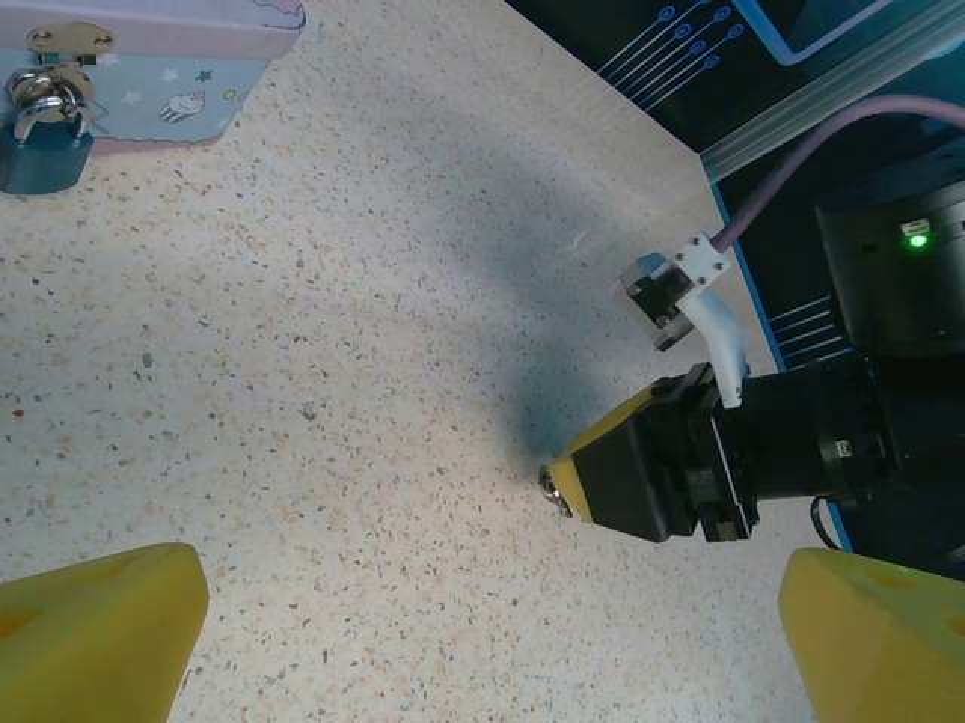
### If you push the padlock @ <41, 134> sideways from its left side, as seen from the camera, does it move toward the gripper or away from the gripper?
toward the gripper

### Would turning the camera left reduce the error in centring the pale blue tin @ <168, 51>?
yes

